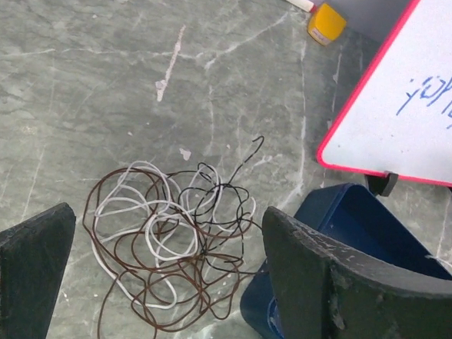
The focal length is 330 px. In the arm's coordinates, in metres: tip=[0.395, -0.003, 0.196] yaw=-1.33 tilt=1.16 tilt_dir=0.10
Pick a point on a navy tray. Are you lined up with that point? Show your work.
Navy tray: pixel (367, 218)
Spot straight below the gripper: (113, 233)
Error right in the image ≈ 0.292 m
Error up in the image ≈ 0.024 m
Image right, in the arm's axes = (cos(yaw), sin(yaw)) = (cos(-1.33), sin(-1.33)) = (0.238, -0.971)
Image up, in the arm's axes = (-sin(yaw), cos(yaw)) = (0.971, 0.238)
Move = error right × image right + error up × image up = 0.292 × (0.238, -0.971) + 0.024 × (0.971, 0.238) = (0.093, -0.278) m
Target = tip + move = (0.395, -0.003) + (0.093, -0.278) = (0.488, -0.281) m
Distance to move = √(0.093² + (-0.278)²) = 0.293 m
Lined up (within 0.02 m)? 0.293 ≥ 0.02, so no
